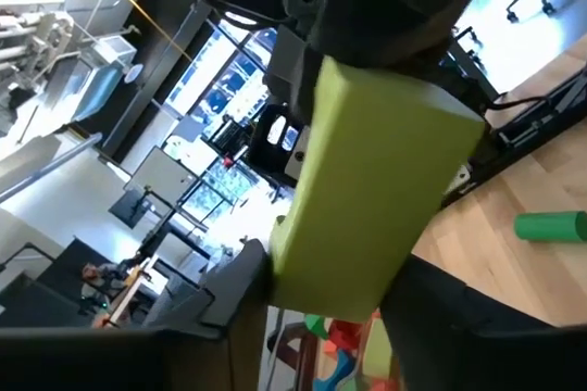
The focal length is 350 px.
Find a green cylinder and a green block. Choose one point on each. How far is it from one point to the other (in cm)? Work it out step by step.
Green cylinder: at (561, 226), depth ≈ 34.3 cm
Green block: at (320, 327), depth ≈ 44.6 cm
Difference in the image plane ≈ 26.6 cm
Depth difference = 44.6 − 34.3 = 10.3 cm
Total distance = √(difference in the image plane² + depth difference²) = √(26.6² + 10.3²) = 28.5 cm
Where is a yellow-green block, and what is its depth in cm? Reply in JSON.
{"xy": [397, 131], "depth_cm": 6.8}
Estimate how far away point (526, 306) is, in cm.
34.5
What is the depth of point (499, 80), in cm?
235.6
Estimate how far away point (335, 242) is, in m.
0.084
